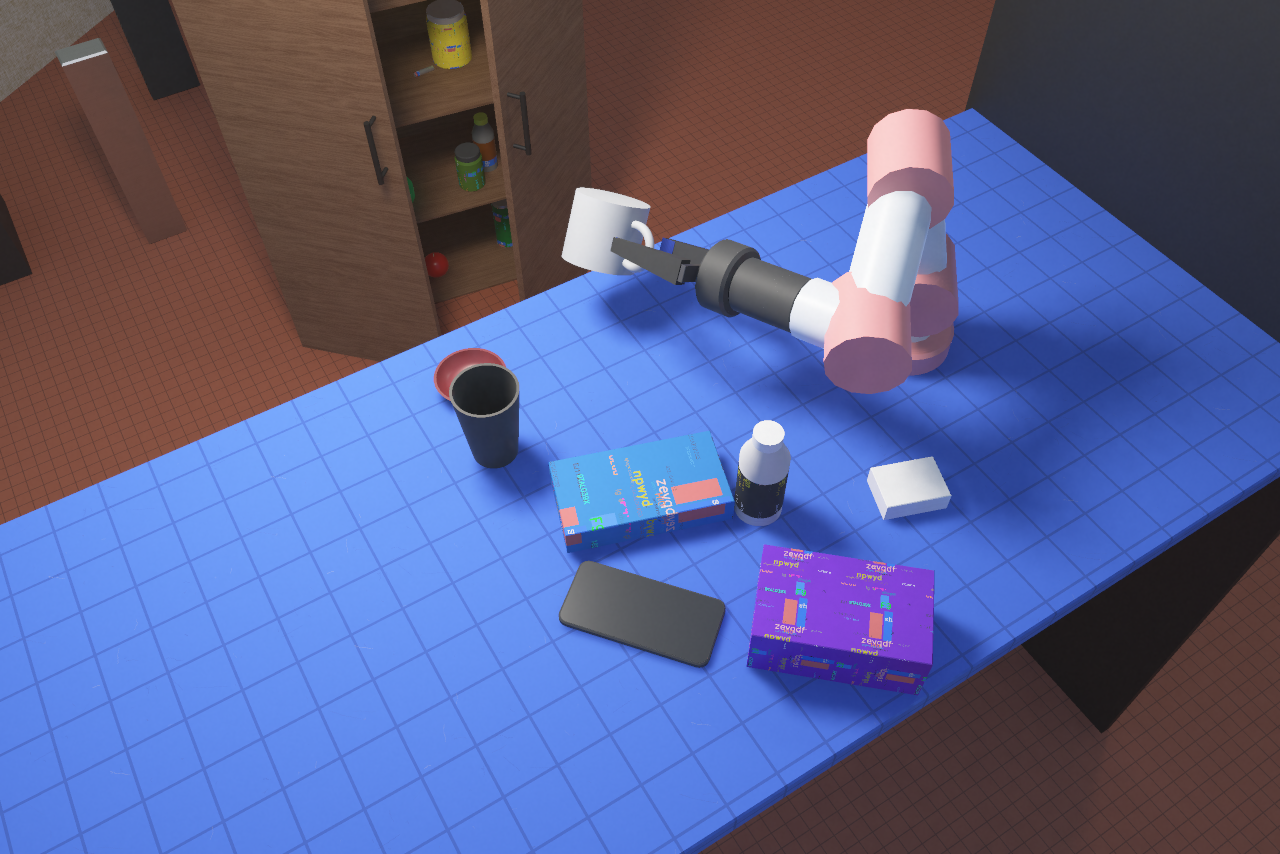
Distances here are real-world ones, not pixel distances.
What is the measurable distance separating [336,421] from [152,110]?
2.29m

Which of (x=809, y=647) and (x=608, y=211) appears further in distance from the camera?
(x=608, y=211)

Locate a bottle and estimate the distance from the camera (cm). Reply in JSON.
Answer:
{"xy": [762, 475], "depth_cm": 105.2}

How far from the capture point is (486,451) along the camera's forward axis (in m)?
1.14

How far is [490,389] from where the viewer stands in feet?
3.76

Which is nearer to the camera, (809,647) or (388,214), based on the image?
(809,647)

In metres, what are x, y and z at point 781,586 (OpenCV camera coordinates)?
(0.131, 0.148, 1.004)

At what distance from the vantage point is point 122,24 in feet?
9.47

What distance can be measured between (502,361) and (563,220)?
121.5 cm

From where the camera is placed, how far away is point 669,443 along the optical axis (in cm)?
114.5

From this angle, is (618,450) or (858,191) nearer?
(618,450)

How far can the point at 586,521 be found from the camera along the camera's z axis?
3.564 feet

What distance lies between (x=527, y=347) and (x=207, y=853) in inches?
24.55

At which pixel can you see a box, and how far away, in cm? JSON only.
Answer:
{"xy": [640, 491], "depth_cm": 110.8}

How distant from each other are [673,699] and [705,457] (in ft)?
0.85

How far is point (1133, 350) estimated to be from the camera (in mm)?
1268

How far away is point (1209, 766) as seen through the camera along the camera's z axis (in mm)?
1898

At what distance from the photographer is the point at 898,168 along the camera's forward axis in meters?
1.03

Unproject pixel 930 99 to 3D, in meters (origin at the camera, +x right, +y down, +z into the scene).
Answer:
(0.824, -0.929, 3.066)
